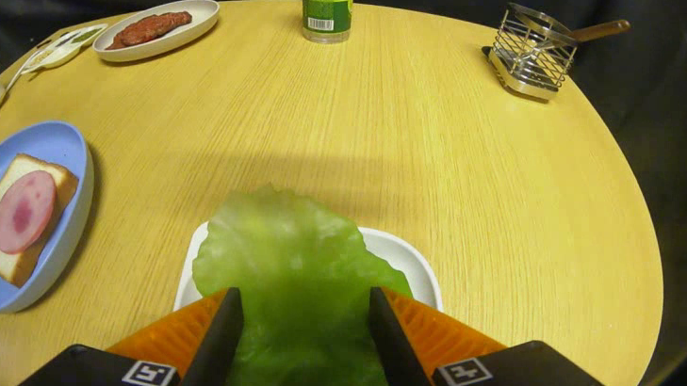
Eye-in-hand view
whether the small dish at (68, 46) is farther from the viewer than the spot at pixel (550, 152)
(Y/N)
Y

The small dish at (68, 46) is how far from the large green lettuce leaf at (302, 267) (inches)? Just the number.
24.1

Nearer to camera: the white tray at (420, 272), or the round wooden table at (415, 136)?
white tray

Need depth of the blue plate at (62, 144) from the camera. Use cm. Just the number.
19.3

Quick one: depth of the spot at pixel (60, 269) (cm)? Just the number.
13.2

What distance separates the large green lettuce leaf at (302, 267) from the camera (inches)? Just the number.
5.9

